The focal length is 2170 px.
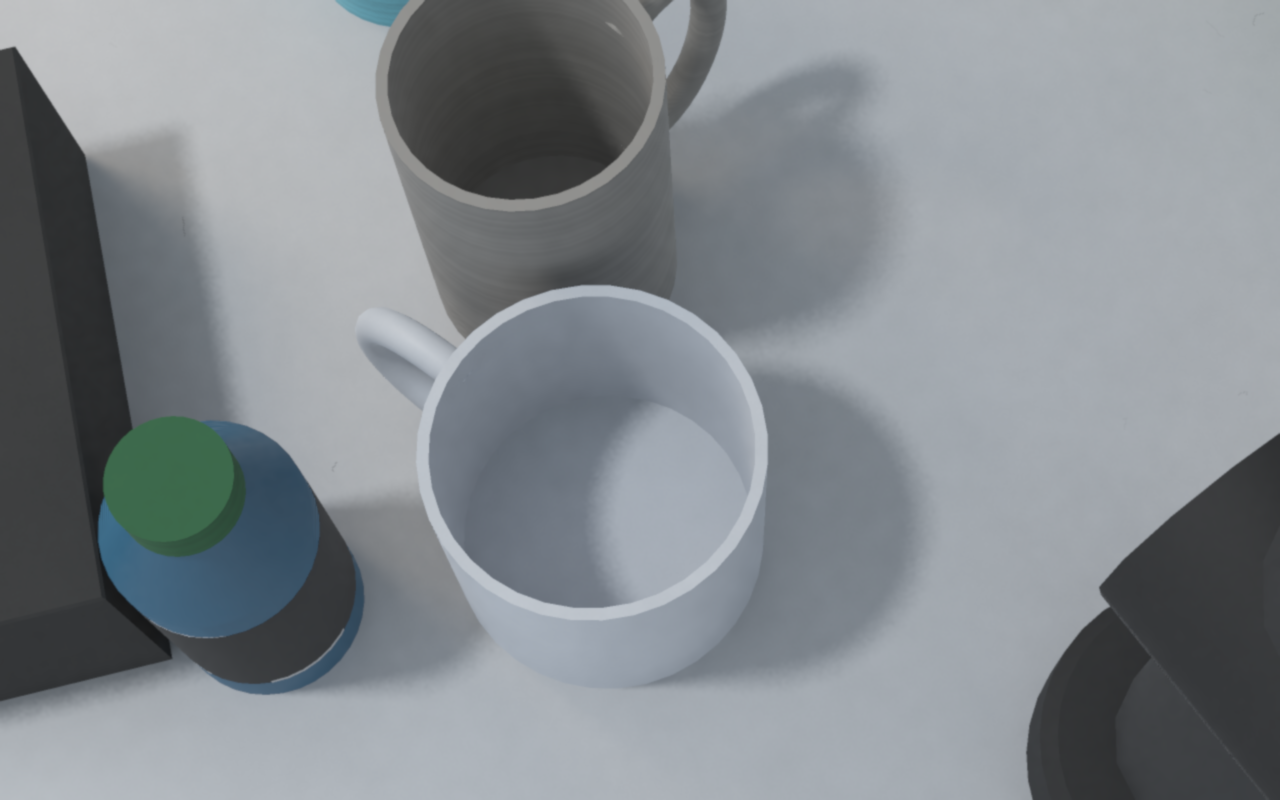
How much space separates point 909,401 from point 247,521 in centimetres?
20.2

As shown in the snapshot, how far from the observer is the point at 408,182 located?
1.752 feet

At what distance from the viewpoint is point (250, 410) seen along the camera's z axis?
2.050ft

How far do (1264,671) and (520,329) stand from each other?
0.218 m

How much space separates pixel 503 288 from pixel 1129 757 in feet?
0.646

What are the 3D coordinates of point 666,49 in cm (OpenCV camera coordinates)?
(0.8, -10.6, 65.8)

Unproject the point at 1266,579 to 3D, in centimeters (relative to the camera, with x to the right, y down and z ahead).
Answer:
(11.7, 3.4, 40.6)

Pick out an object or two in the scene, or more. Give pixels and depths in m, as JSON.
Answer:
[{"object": "mug", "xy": [588, 476], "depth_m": 0.610}]

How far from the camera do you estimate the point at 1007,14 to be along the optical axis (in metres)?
0.657

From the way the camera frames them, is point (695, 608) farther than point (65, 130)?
No

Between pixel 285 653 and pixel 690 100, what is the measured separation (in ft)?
0.631

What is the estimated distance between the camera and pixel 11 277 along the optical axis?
0.566 metres

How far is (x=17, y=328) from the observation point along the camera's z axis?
22.08 inches

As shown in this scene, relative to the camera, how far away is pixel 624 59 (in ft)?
1.853

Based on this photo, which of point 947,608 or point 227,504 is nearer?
point 227,504

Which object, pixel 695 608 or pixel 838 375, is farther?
pixel 838 375

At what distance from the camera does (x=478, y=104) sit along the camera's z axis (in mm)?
600

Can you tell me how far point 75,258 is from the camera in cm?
60.1
